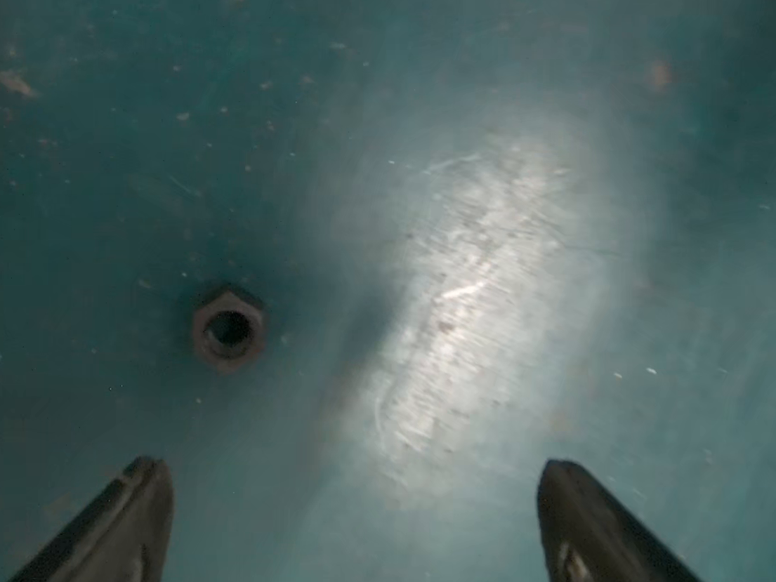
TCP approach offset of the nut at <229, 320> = 3.6 centimeters
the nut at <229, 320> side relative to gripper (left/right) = left
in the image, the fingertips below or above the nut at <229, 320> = below
